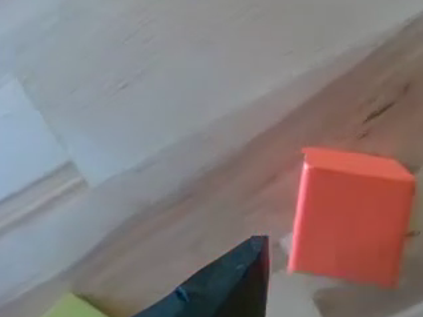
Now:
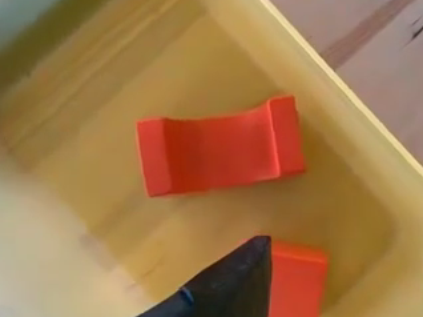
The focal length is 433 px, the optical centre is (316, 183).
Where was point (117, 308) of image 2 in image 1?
out of view
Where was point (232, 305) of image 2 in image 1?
on the gripper
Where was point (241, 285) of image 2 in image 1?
on the gripper
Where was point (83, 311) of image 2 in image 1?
out of view
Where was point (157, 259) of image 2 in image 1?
out of view
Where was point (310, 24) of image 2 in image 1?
out of view
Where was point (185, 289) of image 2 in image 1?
on the gripper
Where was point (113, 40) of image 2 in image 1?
out of view
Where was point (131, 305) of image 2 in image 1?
out of view
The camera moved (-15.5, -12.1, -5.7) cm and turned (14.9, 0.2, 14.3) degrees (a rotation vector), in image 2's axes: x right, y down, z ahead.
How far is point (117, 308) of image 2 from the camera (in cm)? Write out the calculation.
In image 1: out of view, so can't triangulate
Depth by eye ≈ 19.1 cm
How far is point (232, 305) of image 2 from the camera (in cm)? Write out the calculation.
In image 1: it moves with the camera, so can't triangulate
Depth by eye ≈ 7.0 cm
